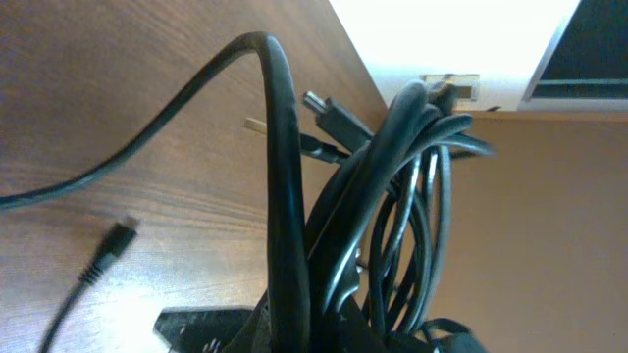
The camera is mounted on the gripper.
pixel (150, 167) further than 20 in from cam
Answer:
no
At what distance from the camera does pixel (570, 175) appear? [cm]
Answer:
approx. 82.9 cm
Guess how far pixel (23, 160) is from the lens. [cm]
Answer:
approx. 20.6 cm
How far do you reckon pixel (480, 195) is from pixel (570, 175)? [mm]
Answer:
approx. 223 mm
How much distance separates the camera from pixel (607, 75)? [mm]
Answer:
approx. 752 mm
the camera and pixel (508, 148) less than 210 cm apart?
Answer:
yes
